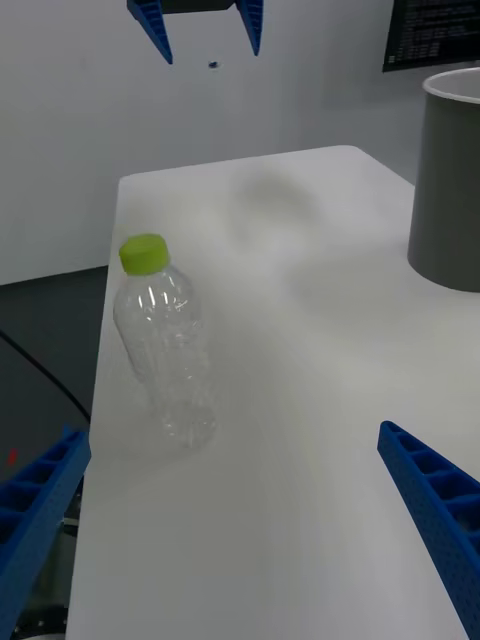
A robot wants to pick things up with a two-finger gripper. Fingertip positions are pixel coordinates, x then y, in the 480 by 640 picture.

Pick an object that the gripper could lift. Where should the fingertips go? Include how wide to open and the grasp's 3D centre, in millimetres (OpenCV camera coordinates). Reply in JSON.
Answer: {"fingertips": [[101, 277], [207, 292]], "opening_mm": 80, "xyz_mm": [-57, -27, 271]}

